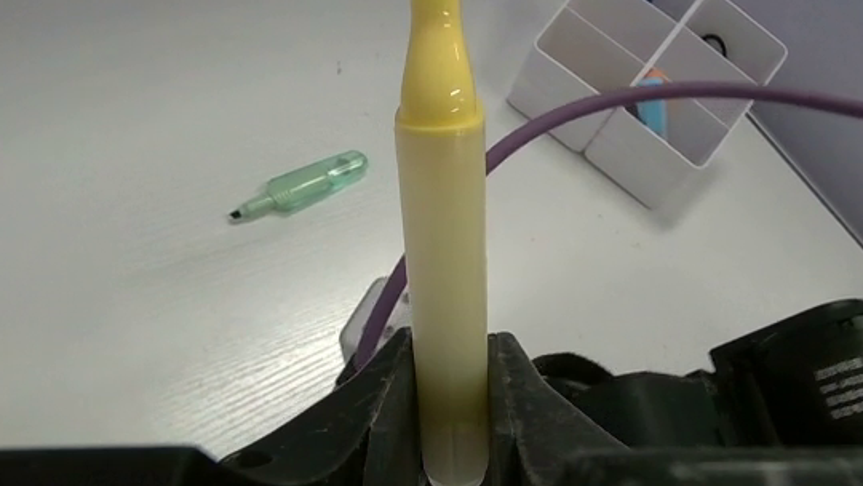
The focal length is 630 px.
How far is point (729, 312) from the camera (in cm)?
57.2
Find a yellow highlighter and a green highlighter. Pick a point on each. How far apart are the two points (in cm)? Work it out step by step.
Yellow highlighter: pixel (438, 122), depth ~ 9.3 cm
Green highlighter: pixel (304, 186), depth ~ 46.6 cm
Difference in the image plane ~ 13.3 cm
Depth difference = 46.6 - 9.3 = 37.3 cm
Straight-line distance = sqrt(difference in the image plane**2 + depth difference**2) = sqrt(13.3**2 + 37.3**2) = 39.6 cm
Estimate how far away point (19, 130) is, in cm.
41.5
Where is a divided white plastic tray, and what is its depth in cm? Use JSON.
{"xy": [609, 34], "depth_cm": 60.4}
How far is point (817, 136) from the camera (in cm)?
74.9
